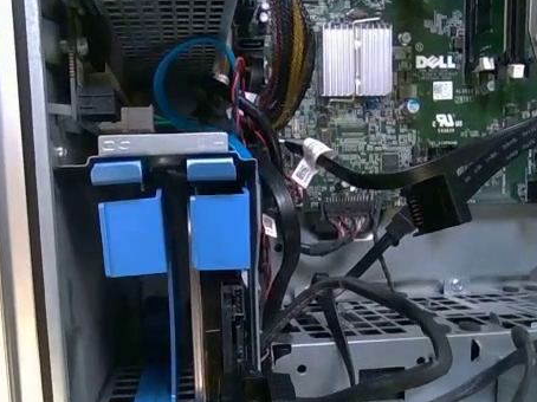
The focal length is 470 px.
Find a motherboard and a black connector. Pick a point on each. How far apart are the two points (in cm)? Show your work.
Motherboard: at (471, 77), depth ≈ 29.7 cm
Black connector: at (437, 206), depth ≈ 12.1 cm
Difference across the image ≈ 14.5 cm
Depth difference = 29.7 - 12.1 = 17.6 cm
Distance = √(difference across the image² + depth difference²) = √(14.5² + 17.6²) = 22.8 cm
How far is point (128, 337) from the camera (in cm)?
29.9
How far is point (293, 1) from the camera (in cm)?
21.1
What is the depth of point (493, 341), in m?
0.231
